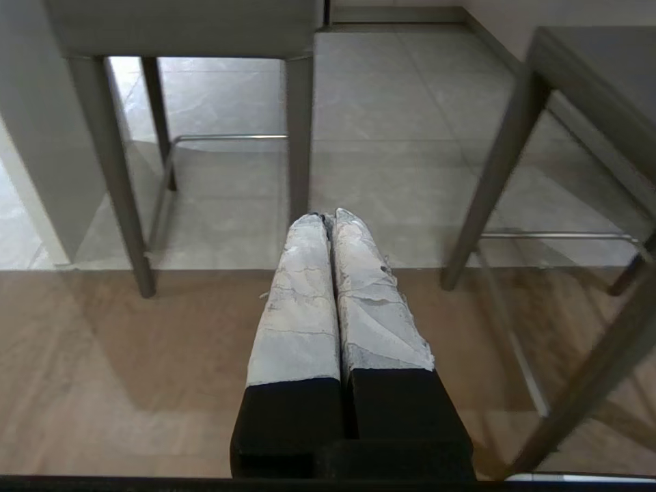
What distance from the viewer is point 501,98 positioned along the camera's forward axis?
1.840 metres

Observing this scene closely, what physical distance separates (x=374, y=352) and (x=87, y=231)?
122.6 centimetres

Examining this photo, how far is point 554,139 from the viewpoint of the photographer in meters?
1.601

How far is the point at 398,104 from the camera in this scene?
177.8 cm

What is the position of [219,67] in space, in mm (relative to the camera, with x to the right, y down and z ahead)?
(-496, -813, 1993)

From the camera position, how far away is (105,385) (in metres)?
0.827

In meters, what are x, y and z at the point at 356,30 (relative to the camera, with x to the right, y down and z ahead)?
(0.146, -1.148, 2.390)

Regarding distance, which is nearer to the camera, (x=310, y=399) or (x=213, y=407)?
(x=310, y=399)

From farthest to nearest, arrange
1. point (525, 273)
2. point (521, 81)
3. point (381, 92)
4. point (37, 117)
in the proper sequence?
point (381, 92) → point (525, 273) → point (37, 117) → point (521, 81)

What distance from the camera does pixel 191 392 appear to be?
2.733ft

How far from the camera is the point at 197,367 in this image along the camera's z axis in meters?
0.870

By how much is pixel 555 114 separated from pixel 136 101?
5.258ft

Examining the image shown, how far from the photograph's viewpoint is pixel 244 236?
1.161 metres

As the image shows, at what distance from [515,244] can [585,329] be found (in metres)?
0.278

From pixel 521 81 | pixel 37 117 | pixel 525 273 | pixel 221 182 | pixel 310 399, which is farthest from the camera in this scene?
pixel 221 182

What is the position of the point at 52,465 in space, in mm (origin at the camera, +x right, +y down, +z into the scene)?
(-476, 379, 714)

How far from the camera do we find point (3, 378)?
0.817m

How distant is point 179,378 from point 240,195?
0.601 meters

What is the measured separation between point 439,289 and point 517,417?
32.2cm

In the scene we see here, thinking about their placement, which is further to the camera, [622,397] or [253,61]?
[253,61]

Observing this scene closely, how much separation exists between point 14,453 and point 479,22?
2.512 metres

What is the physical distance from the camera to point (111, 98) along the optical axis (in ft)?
2.333
